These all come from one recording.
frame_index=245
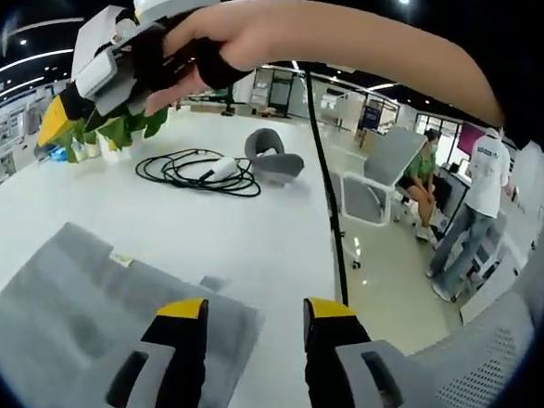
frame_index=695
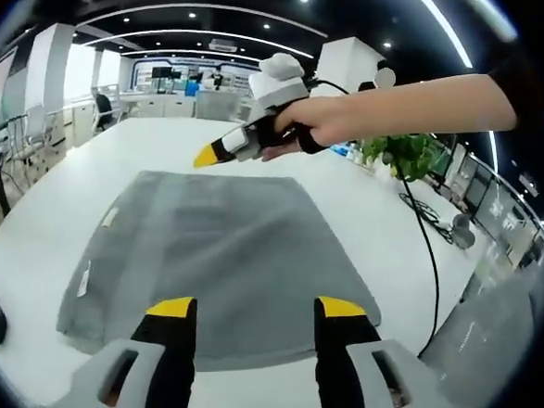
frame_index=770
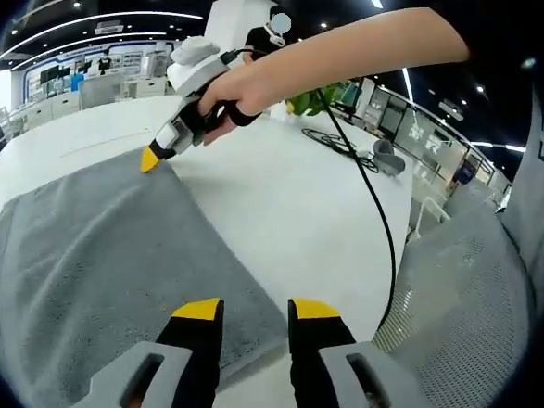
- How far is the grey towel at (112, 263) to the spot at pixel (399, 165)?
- 745 mm
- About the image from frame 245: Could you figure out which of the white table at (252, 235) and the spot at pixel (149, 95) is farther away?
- the white table at (252, 235)
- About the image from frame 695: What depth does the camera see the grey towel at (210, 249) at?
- 234 mm
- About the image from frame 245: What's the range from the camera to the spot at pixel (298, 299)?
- 203 mm
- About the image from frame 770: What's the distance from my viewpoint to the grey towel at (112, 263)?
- 135 mm
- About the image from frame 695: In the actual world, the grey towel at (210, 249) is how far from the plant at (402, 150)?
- 791 mm
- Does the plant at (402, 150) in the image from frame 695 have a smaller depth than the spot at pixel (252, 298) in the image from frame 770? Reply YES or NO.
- NO
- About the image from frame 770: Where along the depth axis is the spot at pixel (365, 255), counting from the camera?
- 244 mm
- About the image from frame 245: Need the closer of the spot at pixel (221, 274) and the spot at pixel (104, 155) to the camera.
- the spot at pixel (221, 274)
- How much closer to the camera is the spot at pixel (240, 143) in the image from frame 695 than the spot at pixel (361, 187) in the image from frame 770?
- 191 mm
